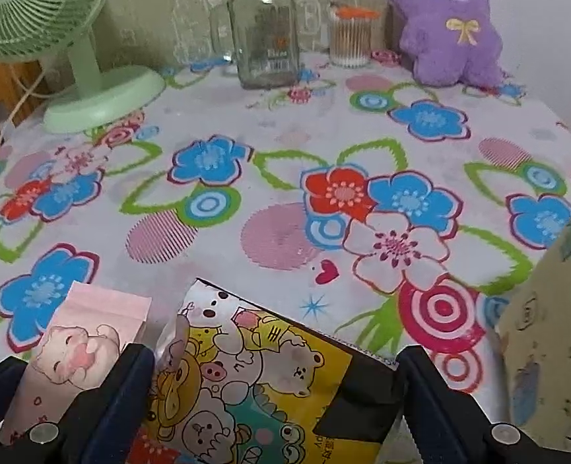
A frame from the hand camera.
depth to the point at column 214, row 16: 52 cm
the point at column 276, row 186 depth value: 31 cm
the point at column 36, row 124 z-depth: 48 cm
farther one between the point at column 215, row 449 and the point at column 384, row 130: the point at column 384, row 130
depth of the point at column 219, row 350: 11 cm
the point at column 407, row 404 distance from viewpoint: 10 cm
